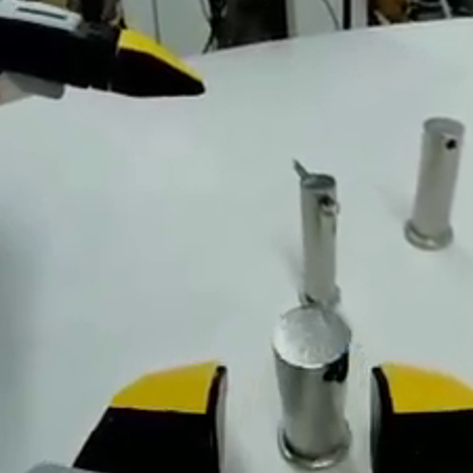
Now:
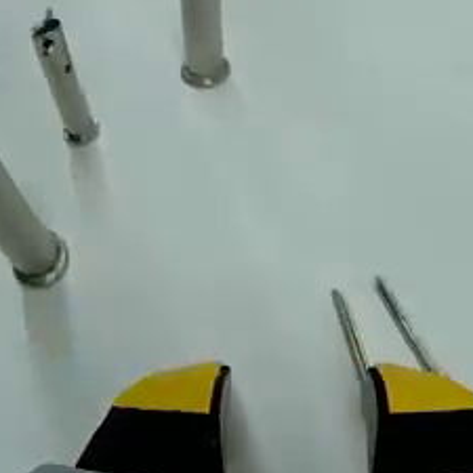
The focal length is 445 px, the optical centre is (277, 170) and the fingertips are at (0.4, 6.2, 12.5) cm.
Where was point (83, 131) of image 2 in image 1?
[326, 295]
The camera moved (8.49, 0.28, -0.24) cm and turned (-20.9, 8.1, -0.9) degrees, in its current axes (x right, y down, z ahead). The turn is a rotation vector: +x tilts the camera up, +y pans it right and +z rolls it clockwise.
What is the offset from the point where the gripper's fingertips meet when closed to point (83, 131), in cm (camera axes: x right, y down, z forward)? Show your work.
Match in image 1: (326, 295)
Lens distortion: too large to triangulate
Estimated depth: about 19.4 cm
Right of the camera: about -9.1 cm
Down from the camera: about -1.8 cm
From the fingertips = (right, down, depth) - fingertips = (-9.1, -1.8, 19.4) - (0.4, 6.2, 12.5) = (-9.5, -8.0, 6.9) cm
Between the fingers? no
